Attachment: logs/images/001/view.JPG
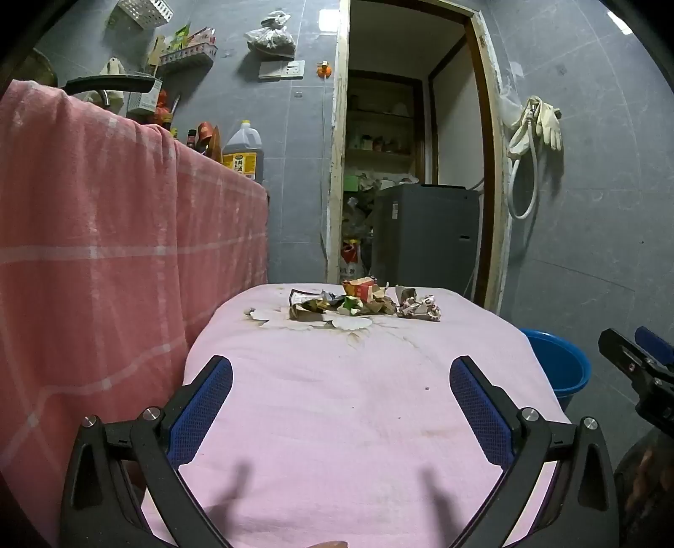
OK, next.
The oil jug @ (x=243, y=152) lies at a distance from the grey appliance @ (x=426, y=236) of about 964 mm.
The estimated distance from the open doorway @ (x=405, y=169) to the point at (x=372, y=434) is 2285 mm.
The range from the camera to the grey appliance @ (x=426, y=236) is 1278 mm.
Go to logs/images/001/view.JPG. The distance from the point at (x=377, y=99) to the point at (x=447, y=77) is 705 mm.
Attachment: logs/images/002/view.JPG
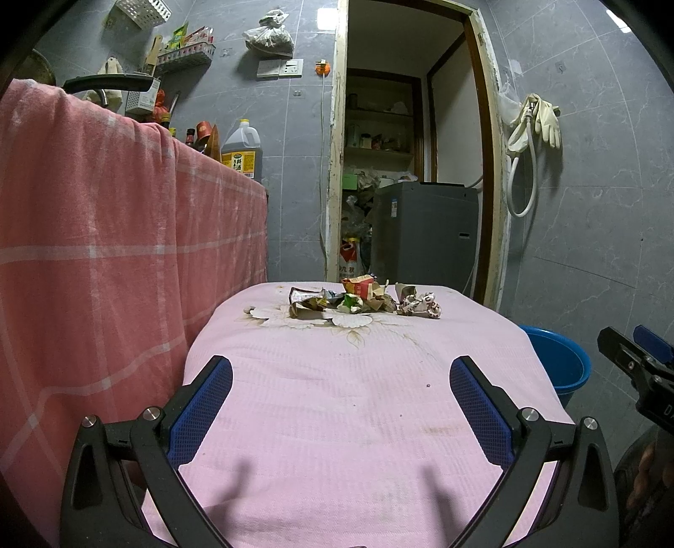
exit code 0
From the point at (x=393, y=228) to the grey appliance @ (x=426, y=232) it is 182 mm.
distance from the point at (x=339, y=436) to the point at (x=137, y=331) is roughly 209 mm
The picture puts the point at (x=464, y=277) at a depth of 1365 mm.
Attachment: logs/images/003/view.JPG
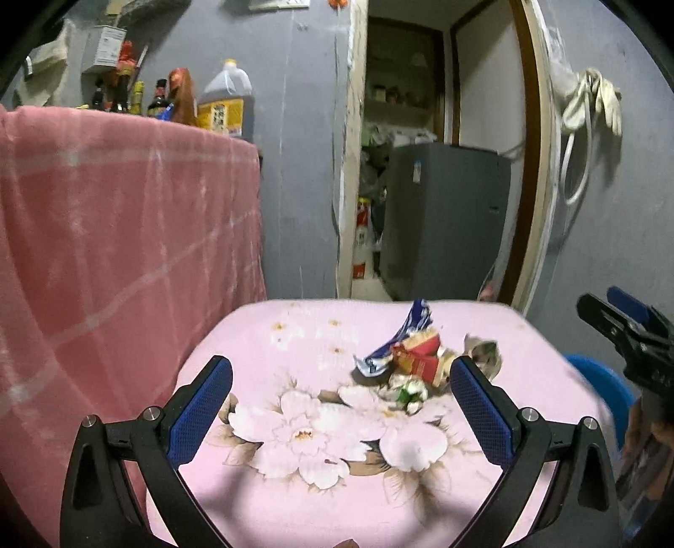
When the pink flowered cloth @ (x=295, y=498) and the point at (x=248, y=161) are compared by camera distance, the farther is the point at (x=248, y=161).
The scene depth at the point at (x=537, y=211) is 711 mm.
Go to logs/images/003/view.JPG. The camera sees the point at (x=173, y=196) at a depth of 209 mm.
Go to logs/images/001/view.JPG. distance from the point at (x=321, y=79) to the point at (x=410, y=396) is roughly 1018 mm
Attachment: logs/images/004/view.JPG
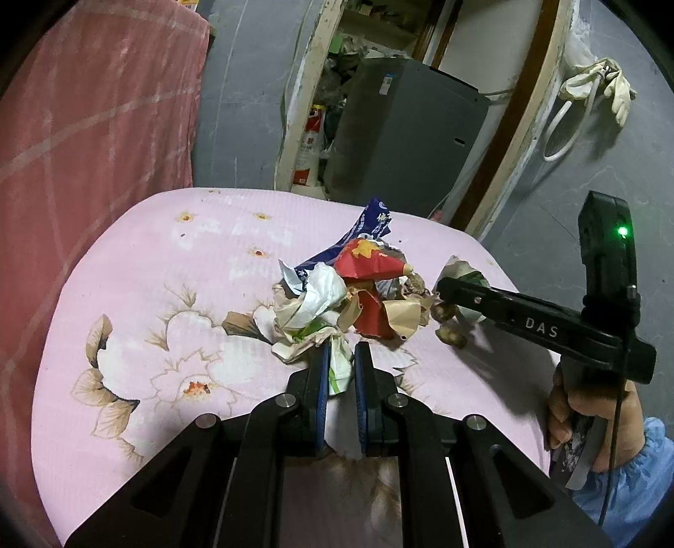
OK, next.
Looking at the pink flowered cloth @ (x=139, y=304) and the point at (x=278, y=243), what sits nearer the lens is the pink flowered cloth @ (x=139, y=304).
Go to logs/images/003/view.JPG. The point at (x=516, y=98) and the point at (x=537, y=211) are 706 mm apart.
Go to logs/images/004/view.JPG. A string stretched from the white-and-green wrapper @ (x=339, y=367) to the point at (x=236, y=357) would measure 52 mm.
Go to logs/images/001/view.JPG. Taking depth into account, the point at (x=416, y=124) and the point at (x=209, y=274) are 2254 mm apart.
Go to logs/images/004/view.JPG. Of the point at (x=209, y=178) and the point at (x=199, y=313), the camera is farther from the point at (x=209, y=178).
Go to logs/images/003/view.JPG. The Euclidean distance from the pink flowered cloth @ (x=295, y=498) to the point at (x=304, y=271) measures 629 mm.
